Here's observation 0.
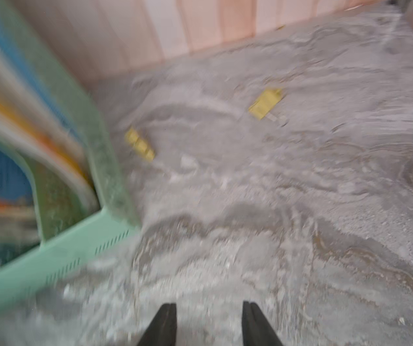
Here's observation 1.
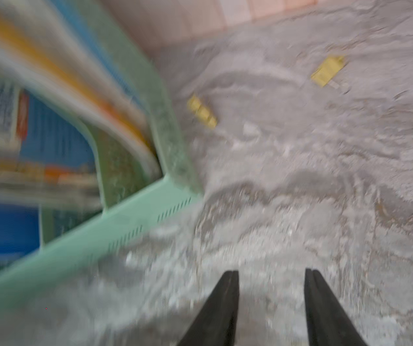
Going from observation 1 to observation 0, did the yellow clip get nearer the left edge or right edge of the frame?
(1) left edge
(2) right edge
1
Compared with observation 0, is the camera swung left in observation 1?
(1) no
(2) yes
2
